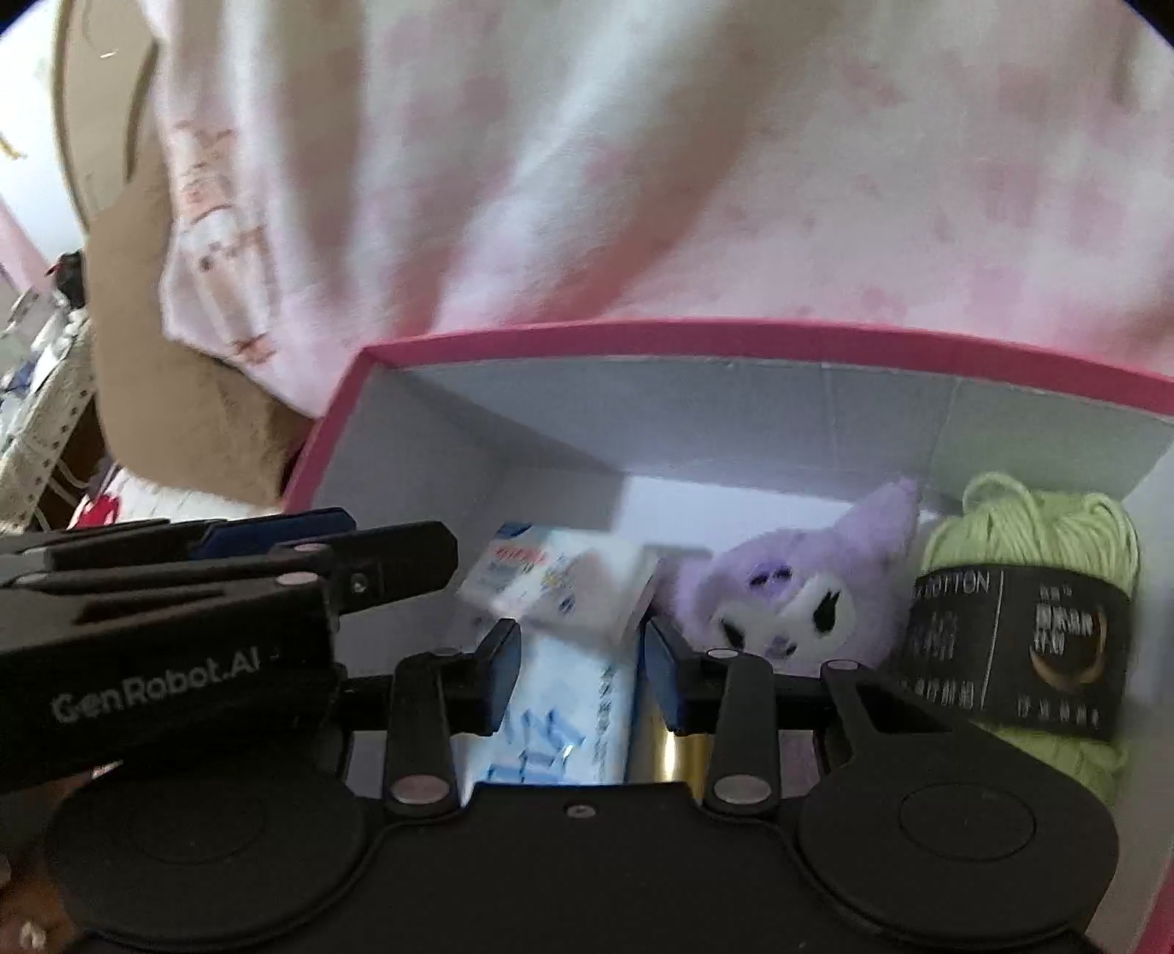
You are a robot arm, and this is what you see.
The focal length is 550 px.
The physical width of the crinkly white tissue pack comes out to 4.0 centimetres.
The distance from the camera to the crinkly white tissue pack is 21.0 centimetres.
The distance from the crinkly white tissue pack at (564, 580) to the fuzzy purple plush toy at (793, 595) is 8.9 centimetres.
